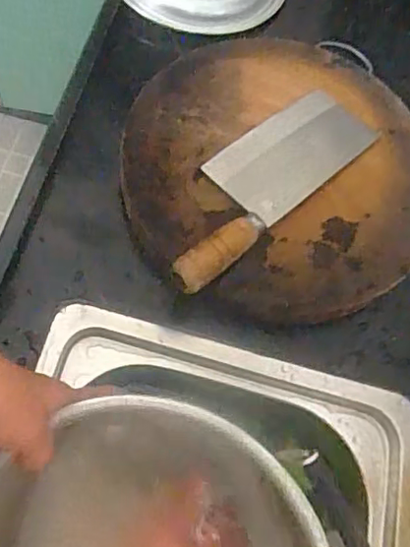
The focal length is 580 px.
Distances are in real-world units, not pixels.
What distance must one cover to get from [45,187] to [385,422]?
41.7 cm

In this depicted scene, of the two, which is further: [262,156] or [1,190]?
[1,190]

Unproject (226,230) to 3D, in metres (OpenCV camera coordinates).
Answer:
(0.020, -0.042, 0.556)

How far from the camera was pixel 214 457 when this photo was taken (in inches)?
21.00

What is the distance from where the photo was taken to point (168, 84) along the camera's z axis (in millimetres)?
654

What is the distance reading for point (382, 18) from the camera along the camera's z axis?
3.104 feet

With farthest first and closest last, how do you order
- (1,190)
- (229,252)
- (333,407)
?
(1,190), (333,407), (229,252)

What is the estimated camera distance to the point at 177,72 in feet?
2.174

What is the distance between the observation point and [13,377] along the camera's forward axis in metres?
0.381

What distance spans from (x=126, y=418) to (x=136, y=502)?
69 mm

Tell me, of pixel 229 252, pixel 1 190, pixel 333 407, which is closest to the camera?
pixel 229 252

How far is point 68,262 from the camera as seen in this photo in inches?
23.48

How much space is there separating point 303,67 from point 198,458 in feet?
1.481

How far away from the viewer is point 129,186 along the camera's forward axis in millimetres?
615

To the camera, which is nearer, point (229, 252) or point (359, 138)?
point (229, 252)

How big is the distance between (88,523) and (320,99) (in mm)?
498

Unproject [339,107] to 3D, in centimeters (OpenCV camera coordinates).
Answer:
(15.5, -19.1, 66.3)

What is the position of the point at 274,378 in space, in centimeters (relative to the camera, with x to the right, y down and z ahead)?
(6.8, 10.2, 59.6)

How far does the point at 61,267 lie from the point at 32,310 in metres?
0.054

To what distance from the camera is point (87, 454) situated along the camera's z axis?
21.18 inches

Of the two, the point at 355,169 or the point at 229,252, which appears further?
the point at 355,169

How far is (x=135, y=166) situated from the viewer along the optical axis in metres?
0.618

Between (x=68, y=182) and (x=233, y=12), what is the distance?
1.102ft
